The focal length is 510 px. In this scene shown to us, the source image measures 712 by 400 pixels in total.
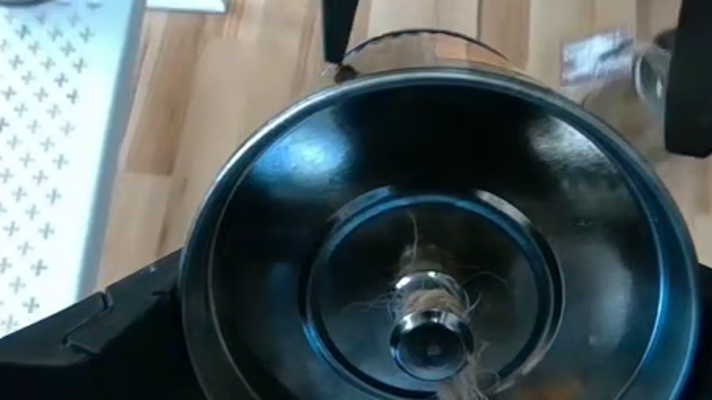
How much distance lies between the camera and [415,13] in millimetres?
416

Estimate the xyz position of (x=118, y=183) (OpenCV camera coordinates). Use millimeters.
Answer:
(-181, -13, 394)

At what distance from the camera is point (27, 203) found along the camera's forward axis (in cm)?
23.3

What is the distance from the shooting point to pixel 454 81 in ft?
0.199

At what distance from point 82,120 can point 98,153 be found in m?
0.018

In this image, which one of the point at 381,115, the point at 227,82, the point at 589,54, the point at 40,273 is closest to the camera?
the point at 381,115

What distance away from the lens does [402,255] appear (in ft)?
0.243

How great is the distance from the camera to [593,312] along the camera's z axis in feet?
0.241

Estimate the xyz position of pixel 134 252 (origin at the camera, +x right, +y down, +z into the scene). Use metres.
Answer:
(-0.164, 0.039, 0.384)

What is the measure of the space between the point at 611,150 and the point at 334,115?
0.036m

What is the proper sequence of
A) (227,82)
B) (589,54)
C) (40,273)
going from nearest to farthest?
(40,273) → (589,54) → (227,82)

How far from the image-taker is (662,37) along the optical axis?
31.0 centimetres

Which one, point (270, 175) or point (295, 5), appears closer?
point (270, 175)

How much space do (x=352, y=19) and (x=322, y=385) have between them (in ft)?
0.218

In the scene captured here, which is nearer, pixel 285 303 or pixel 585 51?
pixel 285 303

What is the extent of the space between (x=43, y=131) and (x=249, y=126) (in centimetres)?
17.5

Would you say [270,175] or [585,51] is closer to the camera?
[270,175]

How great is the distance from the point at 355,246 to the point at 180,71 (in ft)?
1.250

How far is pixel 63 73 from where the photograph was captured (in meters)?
0.244

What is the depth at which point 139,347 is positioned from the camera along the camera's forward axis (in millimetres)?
69

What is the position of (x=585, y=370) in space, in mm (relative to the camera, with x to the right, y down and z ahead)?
(34, 25, 76)

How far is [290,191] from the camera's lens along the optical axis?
72 mm
